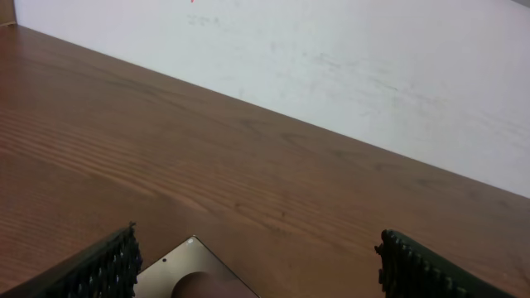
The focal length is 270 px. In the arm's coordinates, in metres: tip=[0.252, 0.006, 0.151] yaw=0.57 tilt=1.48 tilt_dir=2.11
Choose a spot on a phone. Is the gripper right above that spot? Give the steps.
Phone: at (188, 274)
Where the gripper would land: below the picture
Offset right in the picture: about -0.020 m
Offset up in the picture: about 0.085 m
Picture right, in the arm's axes = (cos(yaw), sin(yaw)) = (cos(0.57), sin(0.57)) = (0.842, 0.540)
Picture up, in the arm's axes = (-sin(yaw), cos(yaw)) = (-0.540, 0.842)
Move = offset right * picture right + offset up * picture up = -0.020 * (0.842, 0.540) + 0.085 * (-0.540, 0.842) = (-0.063, 0.061) m
Goal = tip + move = (0.252, 0.006) + (-0.063, 0.061) = (0.189, 0.067) m
Distance to move = sqrt((-0.063)^2 + 0.061^2) = 0.088 m
Lined up (within 0.02 m)? 0.088 >= 0.02, so no
